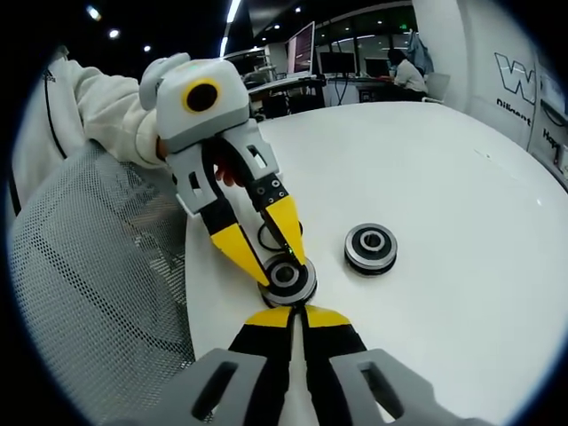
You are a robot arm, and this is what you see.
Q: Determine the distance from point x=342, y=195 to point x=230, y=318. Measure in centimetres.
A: Approximately 16.4 centimetres
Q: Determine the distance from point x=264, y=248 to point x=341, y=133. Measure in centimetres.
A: Approximately 29.1 centimetres
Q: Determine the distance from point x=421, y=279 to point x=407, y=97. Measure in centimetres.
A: Approximately 206.6 centimetres
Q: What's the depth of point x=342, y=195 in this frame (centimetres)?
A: Approximately 20.3 centimetres
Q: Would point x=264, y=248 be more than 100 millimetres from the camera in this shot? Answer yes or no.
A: Yes
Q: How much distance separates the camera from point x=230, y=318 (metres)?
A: Approximately 0.123 metres
